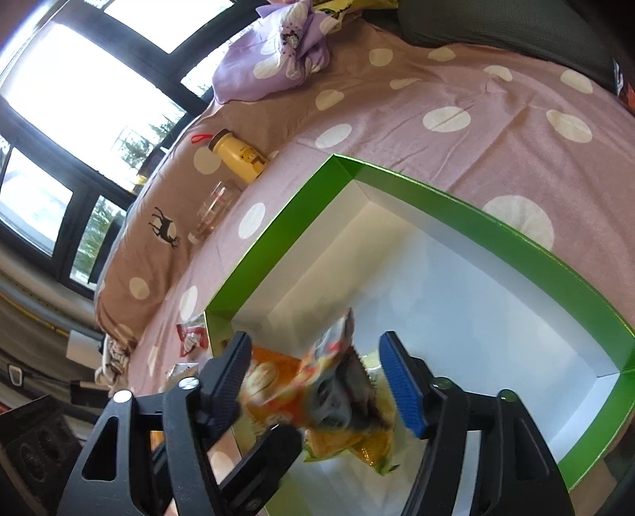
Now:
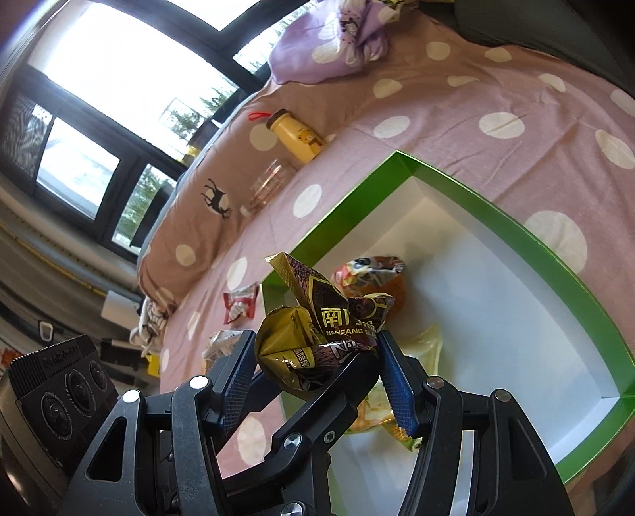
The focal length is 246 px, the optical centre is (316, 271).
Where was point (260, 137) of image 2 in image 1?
[204, 160]
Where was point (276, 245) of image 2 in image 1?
[223, 270]
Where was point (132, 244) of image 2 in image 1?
[90, 281]
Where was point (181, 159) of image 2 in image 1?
[132, 189]
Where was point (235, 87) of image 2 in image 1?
[183, 112]
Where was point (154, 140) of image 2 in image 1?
[106, 171]
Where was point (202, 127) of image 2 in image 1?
[151, 155]
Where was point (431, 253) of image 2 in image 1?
[383, 256]
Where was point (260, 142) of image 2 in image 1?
[204, 165]
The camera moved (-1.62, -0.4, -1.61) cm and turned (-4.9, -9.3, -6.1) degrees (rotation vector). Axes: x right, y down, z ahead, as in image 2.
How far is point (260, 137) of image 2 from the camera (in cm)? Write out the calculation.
Same point in image 1: (204, 160)
Lens distortion: too large to triangulate
Depth by eye ≈ 50.5 cm
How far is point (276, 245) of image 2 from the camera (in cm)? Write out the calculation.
Same point in image 1: (223, 270)
Lens distortion: small
With the camera's turn undone = (223, 270) rotated by (4.9, 9.3, 6.1) degrees = (268, 242)
Parallax in x = 268 − 276 = -8 px, too small to triangulate
Depth by eye ≈ 41.7 cm
